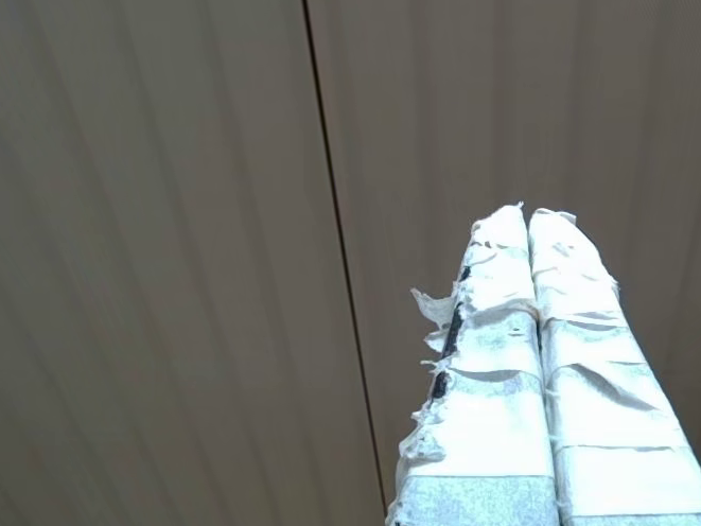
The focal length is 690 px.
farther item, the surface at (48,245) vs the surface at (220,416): surface at (220,416)
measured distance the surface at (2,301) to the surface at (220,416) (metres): 0.176
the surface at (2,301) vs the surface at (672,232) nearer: surface at (672,232)
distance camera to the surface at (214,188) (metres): 0.450
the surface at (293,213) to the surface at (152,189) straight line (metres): 0.086
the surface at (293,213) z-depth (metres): 0.457
